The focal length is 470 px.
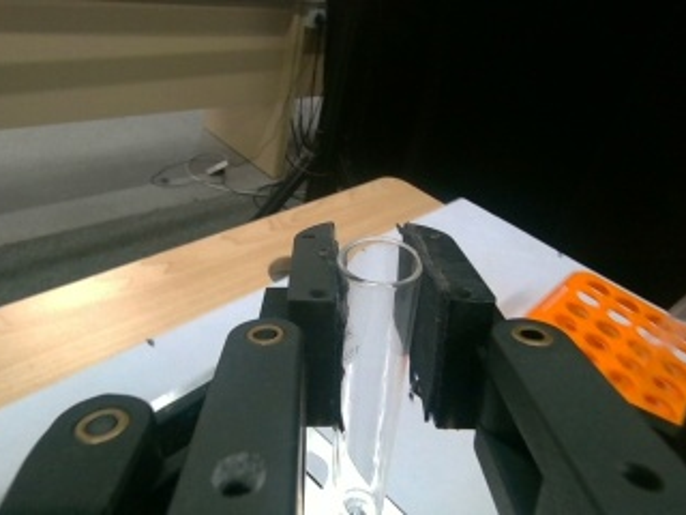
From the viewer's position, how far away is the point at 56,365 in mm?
292

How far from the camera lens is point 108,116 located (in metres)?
1.357

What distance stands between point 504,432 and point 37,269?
4.869ft

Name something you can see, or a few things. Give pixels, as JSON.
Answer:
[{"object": "glass tube", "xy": [376, 355]}]

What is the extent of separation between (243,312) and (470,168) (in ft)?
3.433

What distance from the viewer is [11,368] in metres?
0.284

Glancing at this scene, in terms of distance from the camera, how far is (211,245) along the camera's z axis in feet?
1.402

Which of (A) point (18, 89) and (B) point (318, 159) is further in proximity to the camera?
(B) point (318, 159)

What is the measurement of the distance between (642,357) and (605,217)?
0.831 m

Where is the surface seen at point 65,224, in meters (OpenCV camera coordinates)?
(-0.891, -0.107, 1.446)

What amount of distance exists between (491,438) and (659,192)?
3.524ft

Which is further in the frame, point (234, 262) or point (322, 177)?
point (322, 177)

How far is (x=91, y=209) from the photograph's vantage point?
153.3 centimetres

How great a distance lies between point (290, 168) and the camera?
1.903 metres

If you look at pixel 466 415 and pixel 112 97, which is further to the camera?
pixel 112 97

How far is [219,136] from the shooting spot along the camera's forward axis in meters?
2.120

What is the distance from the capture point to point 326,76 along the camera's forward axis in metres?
1.384

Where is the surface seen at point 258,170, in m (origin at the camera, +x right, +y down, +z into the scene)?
(-0.359, -0.368, 1.956)
